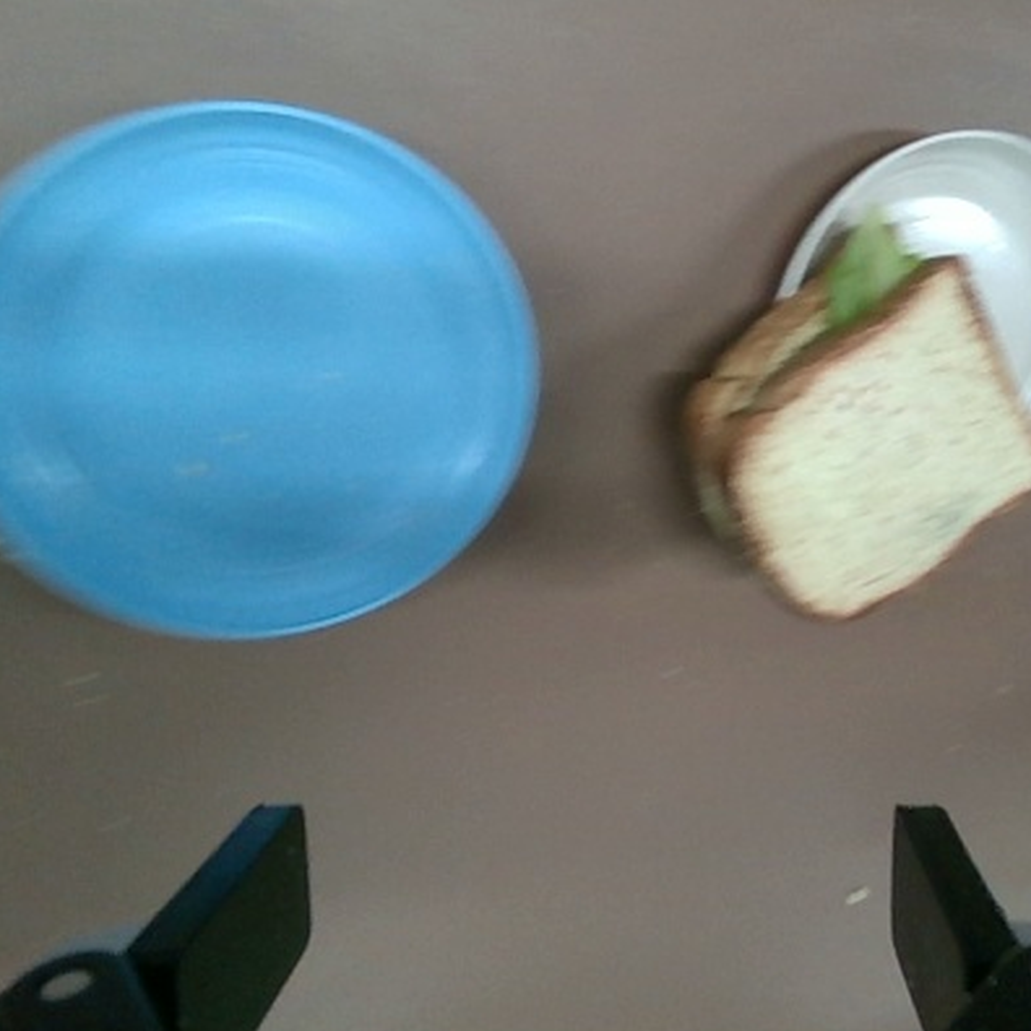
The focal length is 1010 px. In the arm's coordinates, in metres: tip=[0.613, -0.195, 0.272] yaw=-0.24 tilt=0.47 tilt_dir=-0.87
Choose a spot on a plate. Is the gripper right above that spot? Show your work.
Plate: pixel (227, 371)
Going straight down, the gripper lands at: (378, 389)
Error right in the picture ≈ -0.053 m
Error up in the picture ≈ 0.015 m
Picture right, in the arm's axes = (cos(yaw), sin(yaw)) = (cos(-0.24), sin(-0.24)) = (0.971, -0.238)
Picture up, in the arm's axes = (-sin(yaw), cos(yaw)) = (0.238, 0.971)
Move = error right × picture right + error up × picture up = -0.053 × (0.971, -0.238) + 0.015 × (0.238, 0.971) = (-0.048, 0.027) m
New position = tip + move = (0.613, -0.195) + (-0.048, 0.027) = (0.565, -0.168) m
Length of the move = √((-0.048)² + 0.027²) = 0.055 m
Lined up (within 0.02 m)? 0.055 ≥ 0.02, so no
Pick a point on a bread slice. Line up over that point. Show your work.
Bread slice: pixel (894, 436)
Going straight down, the gripper lands at: (378, 389)
Error right in the picture ≈ 0.192 m
Error up in the picture ≈ -0.027 m
Picture right, in the arm's axes = (cos(yaw), sin(yaw)) = (cos(-0.24), sin(-0.24)) = (0.971, -0.238)
Picture up, in the arm's axes = (-sin(yaw), cos(yaw)) = (0.238, 0.971)
Move = error right × picture right + error up × picture up = 0.192 × (0.971, -0.238) + (-0.027) × (0.238, 0.971) = (0.180, -0.072) m
New position = tip + move = (0.613, -0.195) + (0.180, -0.072) = (0.793, -0.267) m
Length of the move = √(0.180² + (-0.072)²) = 0.194 m
Lined up before the move (within 0.02 m)? 0.194 ≥ 0.02, so no
